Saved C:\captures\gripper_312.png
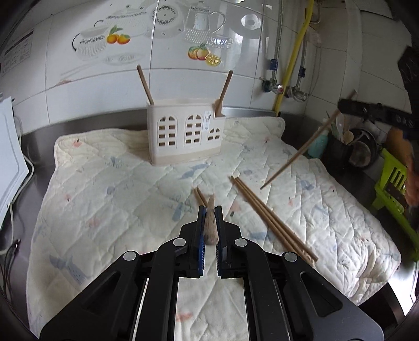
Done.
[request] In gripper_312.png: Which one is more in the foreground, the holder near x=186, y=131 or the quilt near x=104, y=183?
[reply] the quilt
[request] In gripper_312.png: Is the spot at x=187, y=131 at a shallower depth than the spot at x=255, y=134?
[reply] yes
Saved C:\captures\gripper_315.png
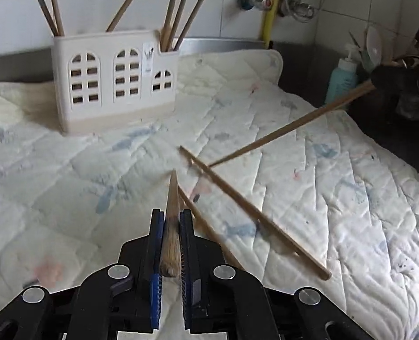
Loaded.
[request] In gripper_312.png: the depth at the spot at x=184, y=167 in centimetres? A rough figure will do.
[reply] 37 cm
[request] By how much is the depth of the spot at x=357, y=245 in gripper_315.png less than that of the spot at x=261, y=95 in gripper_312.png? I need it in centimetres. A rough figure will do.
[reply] 26 cm
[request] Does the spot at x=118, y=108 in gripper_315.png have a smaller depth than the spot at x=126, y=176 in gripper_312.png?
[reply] no
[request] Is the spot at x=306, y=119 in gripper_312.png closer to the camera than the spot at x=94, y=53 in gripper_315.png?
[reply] no
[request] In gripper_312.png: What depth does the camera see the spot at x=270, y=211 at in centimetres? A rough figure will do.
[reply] 28 cm
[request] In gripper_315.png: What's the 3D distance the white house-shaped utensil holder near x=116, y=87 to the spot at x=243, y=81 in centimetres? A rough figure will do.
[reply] 32 cm
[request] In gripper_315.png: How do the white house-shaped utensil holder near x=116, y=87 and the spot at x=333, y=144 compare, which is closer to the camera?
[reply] the white house-shaped utensil holder near x=116, y=87
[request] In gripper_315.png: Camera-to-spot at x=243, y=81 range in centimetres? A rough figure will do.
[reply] 58 cm
